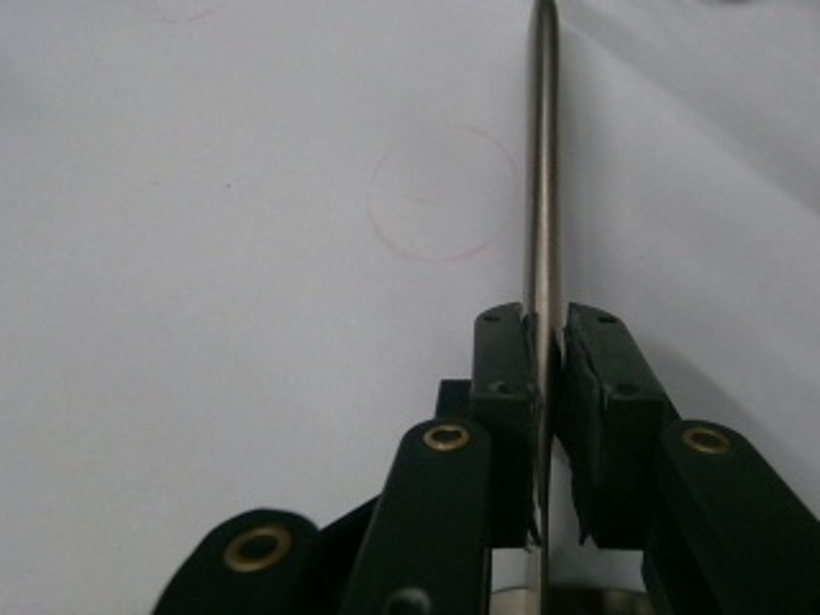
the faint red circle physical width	3.8 cm
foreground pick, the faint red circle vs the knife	the knife
